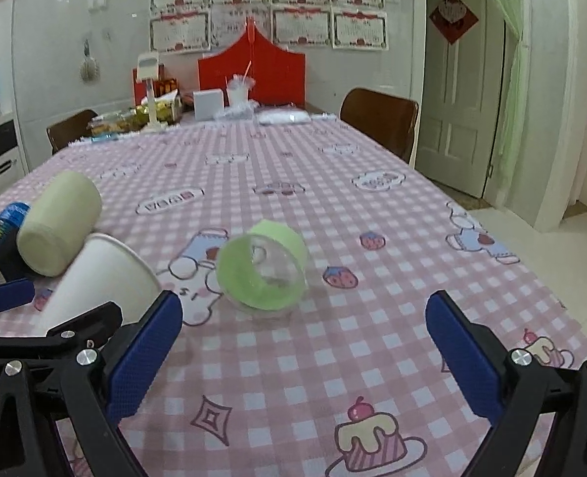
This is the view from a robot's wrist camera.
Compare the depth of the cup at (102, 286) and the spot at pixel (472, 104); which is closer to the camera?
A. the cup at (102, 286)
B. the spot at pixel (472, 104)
A. the cup at (102, 286)

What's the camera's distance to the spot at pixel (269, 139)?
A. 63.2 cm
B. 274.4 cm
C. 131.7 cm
A. 63.2 cm

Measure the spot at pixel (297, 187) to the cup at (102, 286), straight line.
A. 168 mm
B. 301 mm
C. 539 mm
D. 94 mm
B. 301 mm

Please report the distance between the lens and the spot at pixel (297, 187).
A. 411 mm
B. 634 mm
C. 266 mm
A. 411 mm

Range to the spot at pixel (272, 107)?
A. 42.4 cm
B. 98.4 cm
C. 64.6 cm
B. 98.4 cm

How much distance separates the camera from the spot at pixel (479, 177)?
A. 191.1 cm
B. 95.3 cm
A. 191.1 cm

